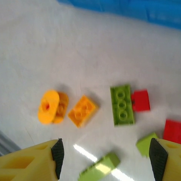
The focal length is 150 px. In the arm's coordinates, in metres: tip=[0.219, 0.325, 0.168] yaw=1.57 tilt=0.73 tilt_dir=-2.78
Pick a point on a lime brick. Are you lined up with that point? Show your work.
Lime brick: at (98, 169)
Where the gripper would land, going straight down: (135, 132)
Offset right in the image ≈ -0.053 m
Offset up in the image ≈ -0.051 m
Image right, in the arm's axes = (cos(yaw), sin(yaw)) = (cos(1.57), sin(1.57)) = (0.001, 1.000)
Image up, in the arm's axes = (-sin(yaw), cos(yaw)) = (-1.000, 0.001)
Move = offset right · image right + offset up · image up = -0.053 · (0.001, 1.000) + (-0.051) · (-1.000, 0.001) = (0.051, -0.053) m
Target = tip + move = (0.219, 0.325) + (0.051, -0.053) = (0.270, 0.272) m
Distance to move = √(0.051² + (-0.053)²) = 0.074 m
Lined up (within 0.02 m)? 0.074 ≥ 0.02, so no
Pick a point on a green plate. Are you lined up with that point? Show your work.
Green plate: at (122, 105)
Where the gripper would land, going straight down: (135, 132)
Offset right in the image ≈ -0.016 m
Offset up in the image ≈ 0.044 m
Image right, in the arm's axes = (cos(yaw), sin(yaw)) = (cos(1.57), sin(1.57)) = (0.001, 1.000)
Image up, in the arm's axes = (-sin(yaw), cos(yaw)) = (-1.000, 0.001)
Move = offset right · image right + offset up · image up = -0.016 · (0.001, 1.000) + 0.044 · (-1.000, 0.001) = (-0.044, -0.016) m
Target = tip + move = (0.219, 0.325) + (-0.044, -0.016) = (0.175, 0.309) m
Distance to move = √((-0.044)² + (-0.016)²) = 0.047 m
Lined up (within 0.02 m)? 0.047 ≥ 0.02, so no
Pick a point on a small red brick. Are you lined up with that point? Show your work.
Small red brick: at (140, 100)
Where the gripper would land, going straight down: (135, 132)
Offset right in the image ≈ 0.013 m
Offset up in the image ≈ 0.047 m
Image right, in the arm's axes = (cos(yaw), sin(yaw)) = (cos(1.57), sin(1.57)) = (0.001, 1.000)
Image up, in the arm's axes = (-sin(yaw), cos(yaw)) = (-1.000, 0.001)
Move = offset right · image right + offset up · image up = 0.013 · (0.001, 1.000) + 0.047 · (-1.000, 0.001) = (-0.047, 0.013) m
Target = tip + move = (0.219, 0.325) + (-0.047, 0.013) = (0.172, 0.338) m
Distance to move = √((-0.047)² + 0.013²) = 0.049 m
Lined up (within 0.02 m)? 0.049 ≥ 0.02, so no
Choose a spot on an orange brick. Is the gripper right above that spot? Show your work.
Orange brick: at (82, 110)
Where the gripper would land, going straight down: (135, 132)
Offset right in the image ≈ -0.085 m
Offset up in the image ≈ 0.038 m
Image right, in the arm's axes = (cos(yaw), sin(yaw)) = (cos(1.57), sin(1.57)) = (0.001, 1.000)
Image up, in the arm's axes = (-sin(yaw), cos(yaw)) = (-1.000, 0.001)
Move = offset right · image right + offset up · image up = -0.085 · (0.001, 1.000) + 0.038 · (-1.000, 0.001) = (-0.038, -0.085) m
Target = tip + move = (0.219, 0.325) + (-0.038, -0.085) = (0.181, 0.240) m
Distance to move = √((-0.038)² + (-0.085)²) = 0.093 m
Lined up (within 0.02 m)? 0.093 ≥ 0.02, so no
